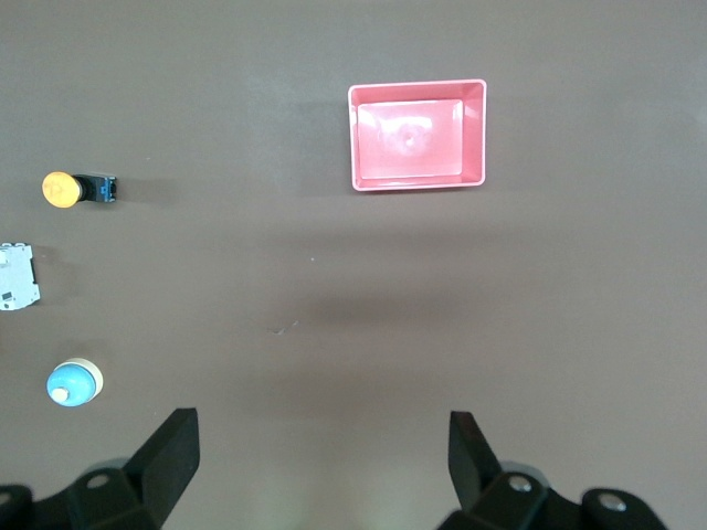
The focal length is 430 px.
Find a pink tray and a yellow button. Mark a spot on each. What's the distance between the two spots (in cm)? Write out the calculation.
Pink tray: at (418, 133), depth ≈ 51.7 cm
Yellow button: at (60, 187), depth ≈ 45.5 cm
Offset in the image plane ≈ 40.0 cm
Depth offset = 51.7 − 45.5 = 6.2 cm
Straight-line distance = √(offset in the image plane² + depth offset²) = √(40.0² + 6.2²) = 40.5 cm
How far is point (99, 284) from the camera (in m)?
0.561
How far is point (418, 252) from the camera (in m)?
0.552
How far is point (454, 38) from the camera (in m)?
0.494
